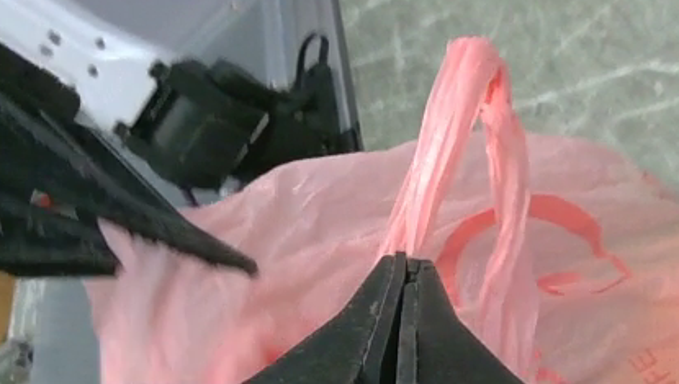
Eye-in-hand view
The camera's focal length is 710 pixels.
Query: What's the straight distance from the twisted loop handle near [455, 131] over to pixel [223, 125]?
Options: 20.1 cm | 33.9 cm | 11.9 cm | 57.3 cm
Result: 33.9 cm
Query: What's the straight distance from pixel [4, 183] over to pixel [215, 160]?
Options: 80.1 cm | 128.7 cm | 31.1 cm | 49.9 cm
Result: 31.1 cm
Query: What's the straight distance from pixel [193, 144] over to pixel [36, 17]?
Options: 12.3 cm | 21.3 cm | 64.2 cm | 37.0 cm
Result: 12.3 cm
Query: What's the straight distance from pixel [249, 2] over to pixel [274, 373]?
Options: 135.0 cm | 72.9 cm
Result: 72.9 cm
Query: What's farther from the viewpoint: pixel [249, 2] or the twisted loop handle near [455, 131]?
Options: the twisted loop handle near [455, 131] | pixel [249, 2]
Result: pixel [249, 2]
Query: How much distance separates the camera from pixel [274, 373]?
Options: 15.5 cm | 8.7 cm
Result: 8.7 cm
